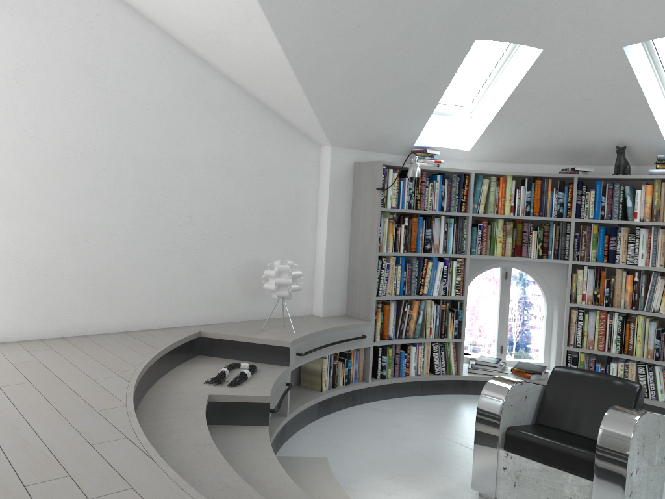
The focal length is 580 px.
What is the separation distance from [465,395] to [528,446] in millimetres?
2173

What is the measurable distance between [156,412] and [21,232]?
1496mm

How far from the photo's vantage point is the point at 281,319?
476 centimetres

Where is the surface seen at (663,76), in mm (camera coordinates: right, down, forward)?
(2661, -1253, 4629)

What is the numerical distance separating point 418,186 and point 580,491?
282cm

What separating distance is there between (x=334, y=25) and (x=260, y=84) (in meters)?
0.86

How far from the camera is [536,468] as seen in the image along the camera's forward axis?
10.1ft

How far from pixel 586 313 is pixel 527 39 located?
2508mm

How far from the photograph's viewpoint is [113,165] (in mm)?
3874

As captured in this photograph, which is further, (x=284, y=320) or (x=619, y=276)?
(x=619, y=276)

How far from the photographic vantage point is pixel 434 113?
5.31 metres

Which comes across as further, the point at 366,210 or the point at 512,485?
the point at 366,210

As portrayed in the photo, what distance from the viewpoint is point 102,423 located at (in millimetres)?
2288

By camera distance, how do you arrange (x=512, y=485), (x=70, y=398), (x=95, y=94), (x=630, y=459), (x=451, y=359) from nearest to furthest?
(x=70, y=398) < (x=630, y=459) < (x=512, y=485) < (x=95, y=94) < (x=451, y=359)

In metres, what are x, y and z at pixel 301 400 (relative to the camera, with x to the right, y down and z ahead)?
(-0.24, 1.26, 4.32)

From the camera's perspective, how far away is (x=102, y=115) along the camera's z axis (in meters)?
3.81

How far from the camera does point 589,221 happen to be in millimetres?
5076

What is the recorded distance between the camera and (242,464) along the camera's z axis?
2782 mm

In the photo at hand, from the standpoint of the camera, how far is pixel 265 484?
2.59 meters

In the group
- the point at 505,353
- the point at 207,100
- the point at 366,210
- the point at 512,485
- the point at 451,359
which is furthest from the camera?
the point at 505,353

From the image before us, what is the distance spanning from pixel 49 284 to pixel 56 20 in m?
1.66

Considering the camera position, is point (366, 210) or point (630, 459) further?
point (366, 210)

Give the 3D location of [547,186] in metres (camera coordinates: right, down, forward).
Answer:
(1.96, -0.42, 5.23)
